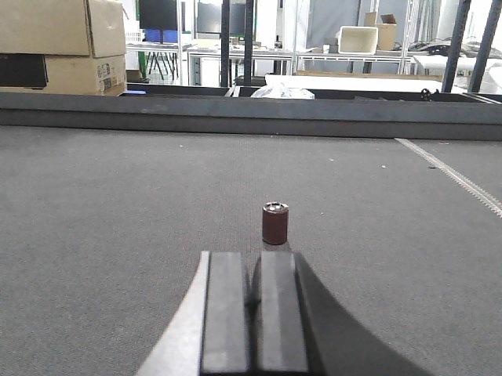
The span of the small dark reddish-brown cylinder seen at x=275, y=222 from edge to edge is thirty-one millimetres.
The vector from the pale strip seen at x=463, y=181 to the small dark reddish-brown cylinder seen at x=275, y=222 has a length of three hundred ninety-five millimetres.
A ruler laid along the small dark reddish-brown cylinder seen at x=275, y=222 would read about fifty-one millimetres.
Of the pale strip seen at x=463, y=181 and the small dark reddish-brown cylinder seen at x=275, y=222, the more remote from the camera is the pale strip.
